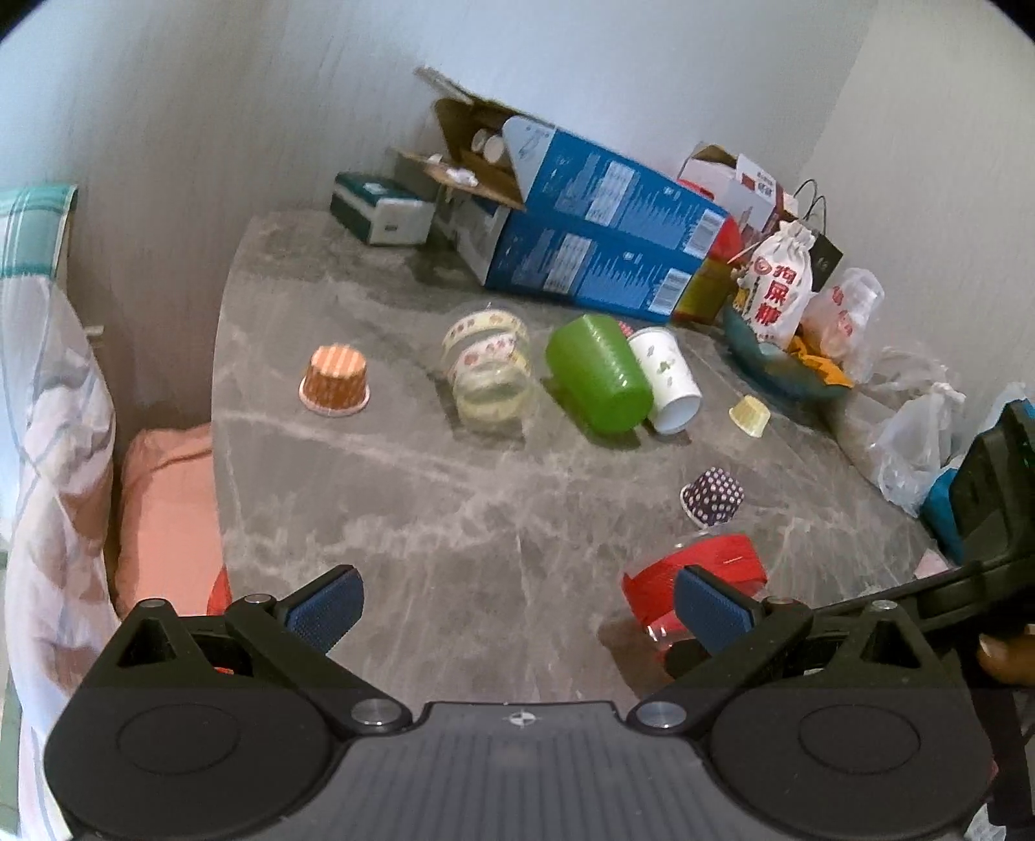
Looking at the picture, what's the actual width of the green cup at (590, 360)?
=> About 0.060 meters
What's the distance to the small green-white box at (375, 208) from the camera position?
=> About 0.494 meters
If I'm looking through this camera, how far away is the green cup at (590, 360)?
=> About 0.364 meters
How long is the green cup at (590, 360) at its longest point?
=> About 0.098 meters
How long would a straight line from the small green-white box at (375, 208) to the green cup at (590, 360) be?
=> About 0.338 meters
